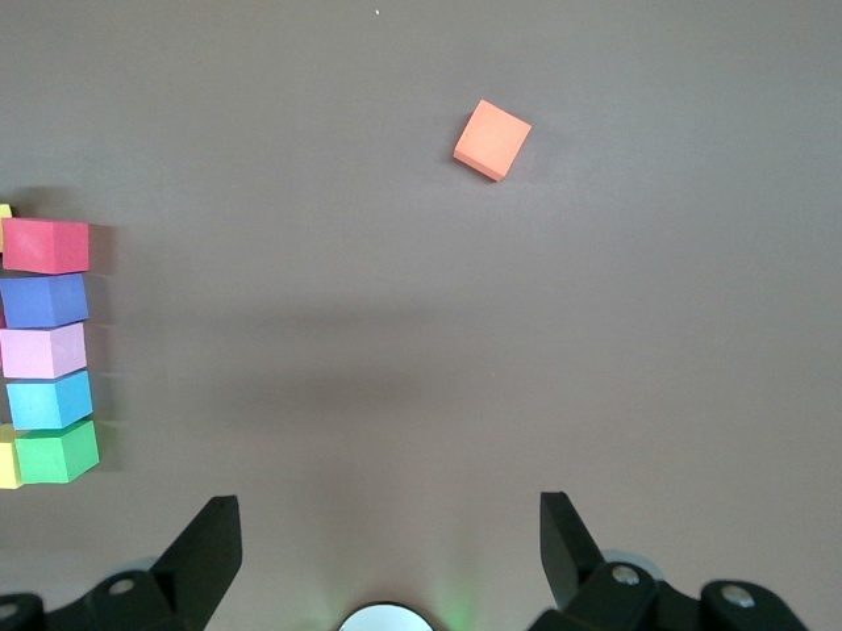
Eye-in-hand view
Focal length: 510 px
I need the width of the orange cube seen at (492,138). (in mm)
In reality, the orange cube seen at (492,138) is 61 millimetres wide.
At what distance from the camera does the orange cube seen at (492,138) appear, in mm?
Along the camera's viewing axis, the orange cube seen at (492,138) is 545 millimetres out.
